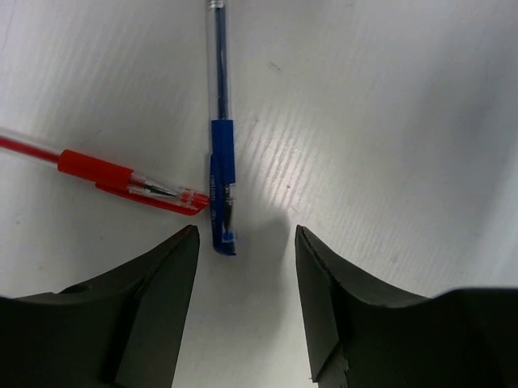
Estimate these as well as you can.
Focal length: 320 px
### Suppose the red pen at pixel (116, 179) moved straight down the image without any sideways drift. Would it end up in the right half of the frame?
No

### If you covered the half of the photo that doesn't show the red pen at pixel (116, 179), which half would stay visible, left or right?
Left

